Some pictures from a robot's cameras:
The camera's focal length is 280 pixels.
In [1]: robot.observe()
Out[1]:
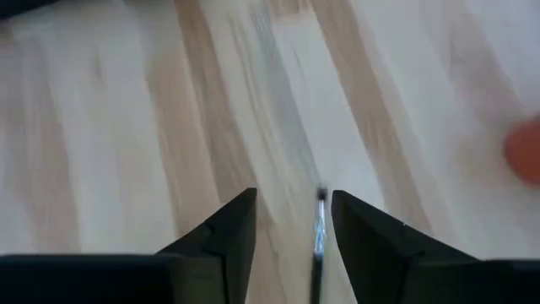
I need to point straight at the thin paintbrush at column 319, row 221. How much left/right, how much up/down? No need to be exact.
right: 30 mm, down: 75 mm
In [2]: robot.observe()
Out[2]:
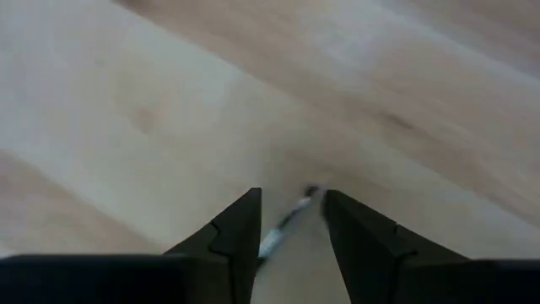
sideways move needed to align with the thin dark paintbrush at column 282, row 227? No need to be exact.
left: 5 mm
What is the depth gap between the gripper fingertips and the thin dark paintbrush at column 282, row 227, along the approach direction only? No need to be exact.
about 5 mm
